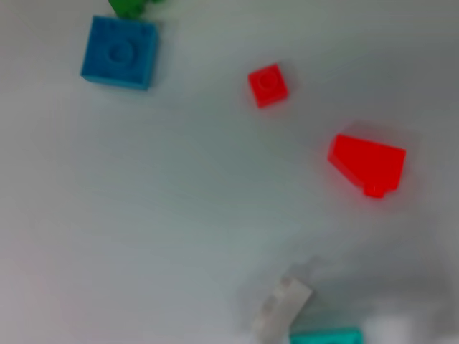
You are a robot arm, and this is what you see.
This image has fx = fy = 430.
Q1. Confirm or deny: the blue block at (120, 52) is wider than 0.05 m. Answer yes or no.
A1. no

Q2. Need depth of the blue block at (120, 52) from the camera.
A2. 21.9 cm

